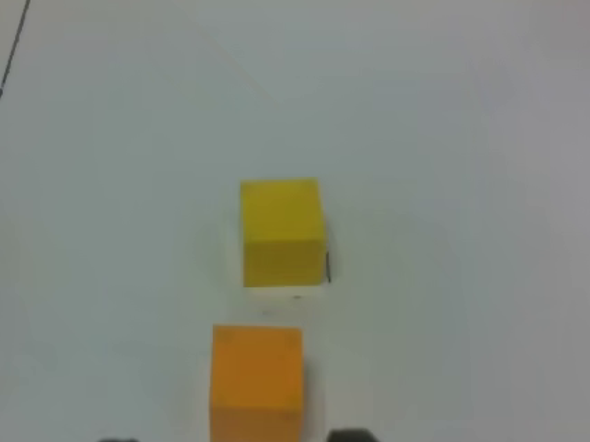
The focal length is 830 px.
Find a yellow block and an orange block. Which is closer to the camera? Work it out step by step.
Yellow block: at (282, 232), depth ≈ 40.8 cm
Orange block: at (257, 383), depth ≈ 36.0 cm
Depths: 36.0 < 40.8
Answer: orange block
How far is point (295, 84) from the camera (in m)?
0.53
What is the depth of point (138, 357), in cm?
41.0
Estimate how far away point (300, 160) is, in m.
0.49
